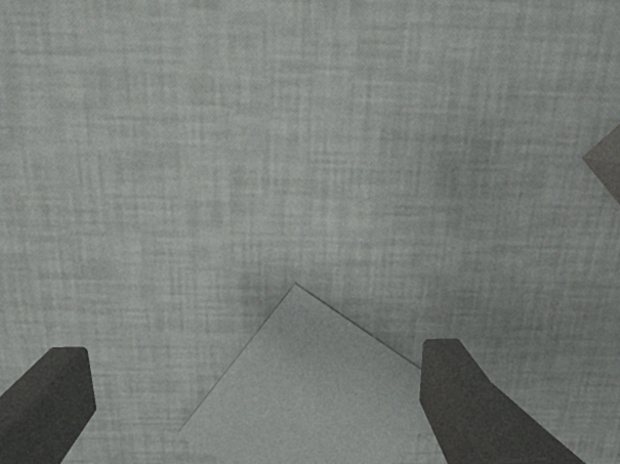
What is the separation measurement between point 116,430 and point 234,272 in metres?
0.112

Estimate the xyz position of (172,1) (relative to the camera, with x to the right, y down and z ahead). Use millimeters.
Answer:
(-58, -97, 181)

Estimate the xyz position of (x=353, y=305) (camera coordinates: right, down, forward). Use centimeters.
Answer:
(2.2, 3.7, 22.1)

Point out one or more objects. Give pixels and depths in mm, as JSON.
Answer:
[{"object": "tile", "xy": [311, 398], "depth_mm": 230}]

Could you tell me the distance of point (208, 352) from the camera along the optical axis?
8.84 inches

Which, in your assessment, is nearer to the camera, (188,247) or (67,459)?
(188,247)

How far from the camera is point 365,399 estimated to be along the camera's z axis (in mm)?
231

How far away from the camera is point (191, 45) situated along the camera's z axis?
186mm

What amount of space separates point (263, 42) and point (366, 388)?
177mm

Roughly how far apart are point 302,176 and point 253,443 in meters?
0.146

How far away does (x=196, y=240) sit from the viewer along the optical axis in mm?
208

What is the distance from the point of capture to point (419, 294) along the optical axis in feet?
0.726

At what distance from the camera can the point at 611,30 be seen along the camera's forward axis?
0.193 metres

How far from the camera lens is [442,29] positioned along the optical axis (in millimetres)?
189

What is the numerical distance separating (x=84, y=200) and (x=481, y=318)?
204 mm

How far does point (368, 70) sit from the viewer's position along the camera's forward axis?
0.630ft

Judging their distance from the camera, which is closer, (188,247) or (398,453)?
(188,247)

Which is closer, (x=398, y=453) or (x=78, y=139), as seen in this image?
(x=78, y=139)
